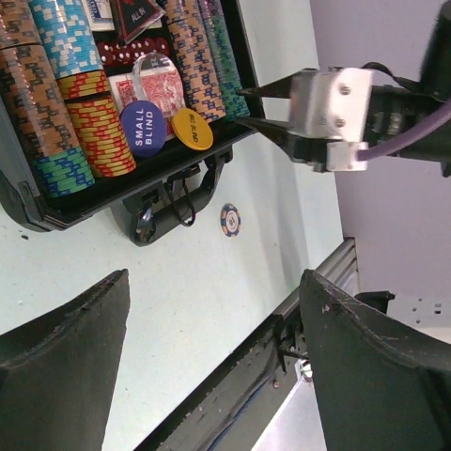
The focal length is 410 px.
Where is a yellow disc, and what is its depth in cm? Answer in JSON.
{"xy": [191, 127], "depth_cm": 39.1}
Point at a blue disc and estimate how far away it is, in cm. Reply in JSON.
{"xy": [141, 117], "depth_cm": 33.9}
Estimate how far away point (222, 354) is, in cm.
48.4
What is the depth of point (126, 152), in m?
0.312
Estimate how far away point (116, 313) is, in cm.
12.7
